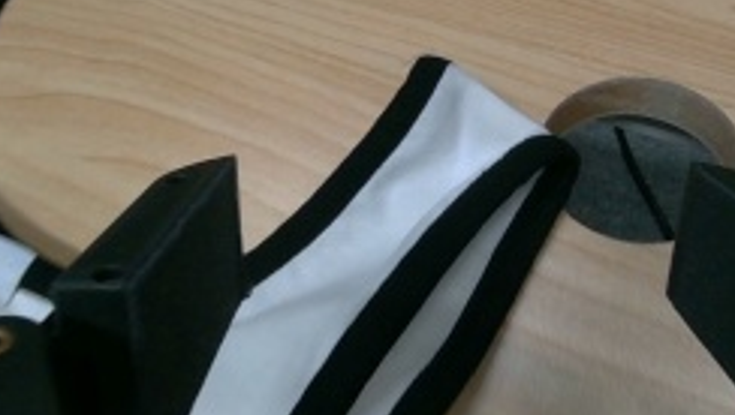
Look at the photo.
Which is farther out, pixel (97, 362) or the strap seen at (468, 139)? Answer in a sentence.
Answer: For pixel (97, 362) versus the strap seen at (468, 139), the deeper object is the strap seen at (468, 139).
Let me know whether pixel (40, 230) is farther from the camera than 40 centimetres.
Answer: no
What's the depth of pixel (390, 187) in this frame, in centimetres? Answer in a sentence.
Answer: The estimated depth of pixel (390, 187) from the camera is 16.8 centimetres.
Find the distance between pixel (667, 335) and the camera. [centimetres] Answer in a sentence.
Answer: From where the picture was taken, pixel (667, 335) is about 14.1 centimetres away.
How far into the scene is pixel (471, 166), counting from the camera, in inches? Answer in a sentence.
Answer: Looking through the camera, pixel (471, 166) is about 6.5 inches away.
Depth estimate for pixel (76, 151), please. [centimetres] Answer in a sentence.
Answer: The estimated depth of pixel (76, 151) from the camera is 20.6 centimetres.
